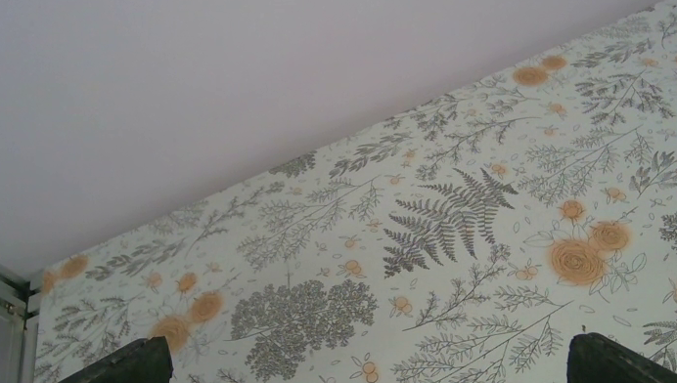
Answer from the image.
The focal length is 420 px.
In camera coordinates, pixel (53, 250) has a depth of 48.2cm.
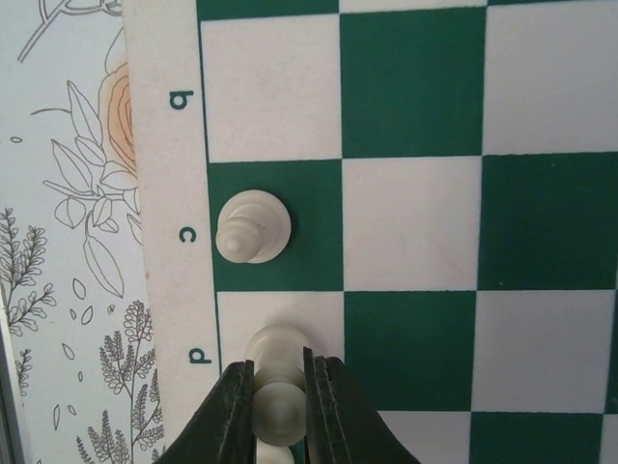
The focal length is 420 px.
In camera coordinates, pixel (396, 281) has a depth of 11.9cm.
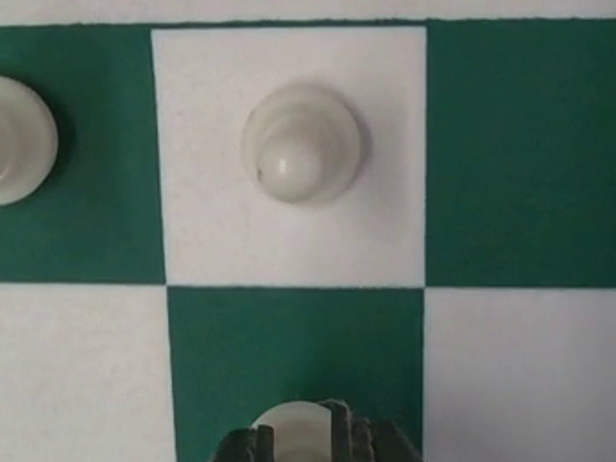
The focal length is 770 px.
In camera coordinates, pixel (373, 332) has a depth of 11.2cm.
